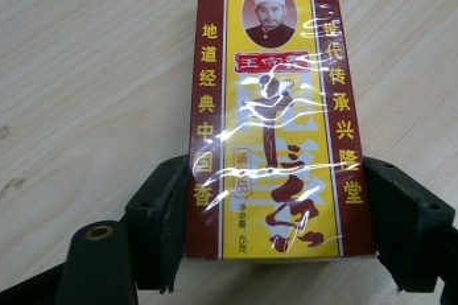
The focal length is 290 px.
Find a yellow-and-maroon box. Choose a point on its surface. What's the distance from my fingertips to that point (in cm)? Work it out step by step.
Where the fingertips would meet: at (274, 177), depth ~ 11.4 cm
Yellow-and-maroon box: at (277, 124), depth ~ 8.8 cm
Forward = object depth - fingertip depth = 8.8 - 11.4 = -2.6 cm
Right of the fingertips ~ -0.1 cm
Down from the fingertips ~ -1.8 cm
Total distance = sqrt(forward**2 + right**2 + down**2) = sqrt((-2.6)**2 + (-0.1)**2 + (-1.8)**2) = 3.2 cm
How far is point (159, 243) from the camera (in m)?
0.065
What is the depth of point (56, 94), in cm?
13.7
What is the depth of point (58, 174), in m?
0.124
